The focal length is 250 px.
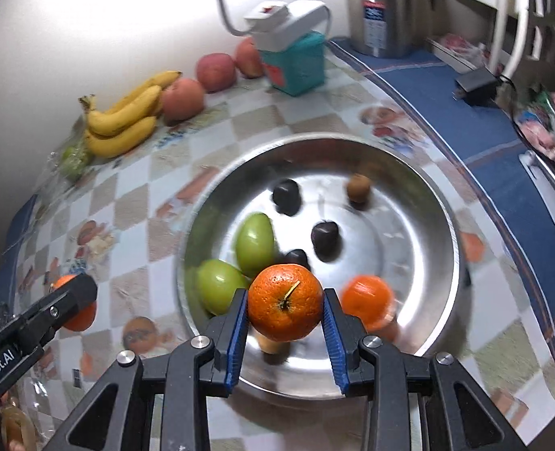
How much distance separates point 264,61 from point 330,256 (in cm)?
29.4

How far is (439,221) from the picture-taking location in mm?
171

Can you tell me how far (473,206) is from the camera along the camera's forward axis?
192mm

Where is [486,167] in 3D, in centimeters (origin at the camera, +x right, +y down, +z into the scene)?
(24.7, -7.1, 20.9)

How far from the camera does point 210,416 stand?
0.516ft

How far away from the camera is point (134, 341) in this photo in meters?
0.20

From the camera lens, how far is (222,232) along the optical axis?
0.765 feet

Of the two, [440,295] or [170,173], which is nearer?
[440,295]

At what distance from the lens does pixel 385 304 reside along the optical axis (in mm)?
147

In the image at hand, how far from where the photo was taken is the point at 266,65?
0.31m

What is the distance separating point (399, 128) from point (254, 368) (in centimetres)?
29.5

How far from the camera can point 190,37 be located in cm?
35.3

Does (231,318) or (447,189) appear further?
(447,189)

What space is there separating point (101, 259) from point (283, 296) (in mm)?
288

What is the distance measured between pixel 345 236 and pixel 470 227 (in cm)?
12.7

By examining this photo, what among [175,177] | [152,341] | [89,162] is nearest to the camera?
[152,341]

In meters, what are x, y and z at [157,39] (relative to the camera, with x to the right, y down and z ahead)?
(-0.232, -0.360, 0.336)
